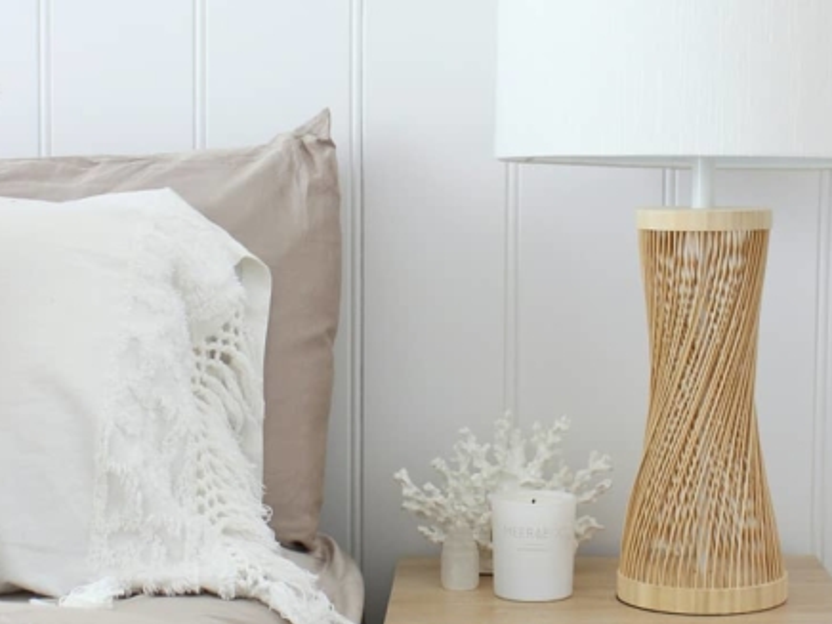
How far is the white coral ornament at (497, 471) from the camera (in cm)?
167.3
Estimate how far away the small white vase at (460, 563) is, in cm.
163.3
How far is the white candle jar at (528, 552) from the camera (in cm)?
157.0
